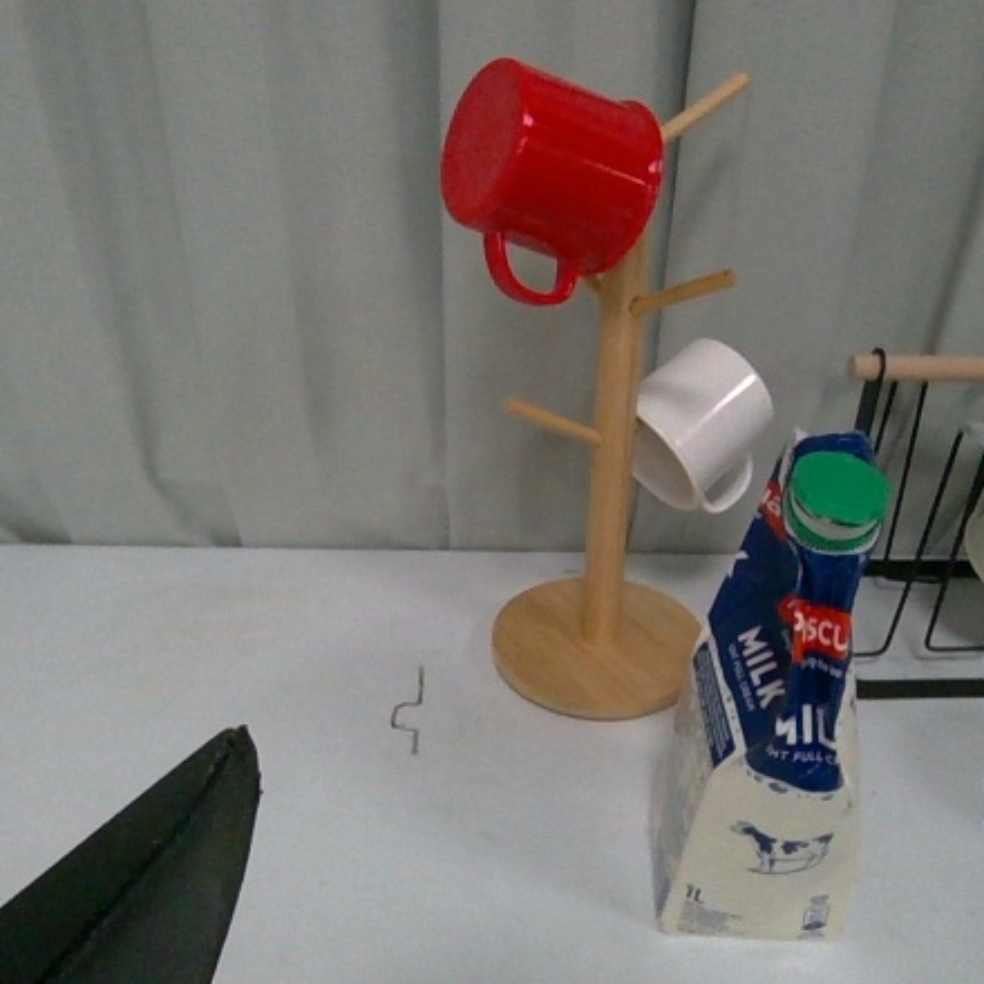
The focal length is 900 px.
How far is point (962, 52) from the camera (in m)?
0.442
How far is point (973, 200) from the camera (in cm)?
48.0
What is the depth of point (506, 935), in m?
0.369
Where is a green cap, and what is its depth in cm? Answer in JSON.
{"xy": [835, 502], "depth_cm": 26.6}
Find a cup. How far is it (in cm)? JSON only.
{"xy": [553, 166], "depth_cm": 33.9}
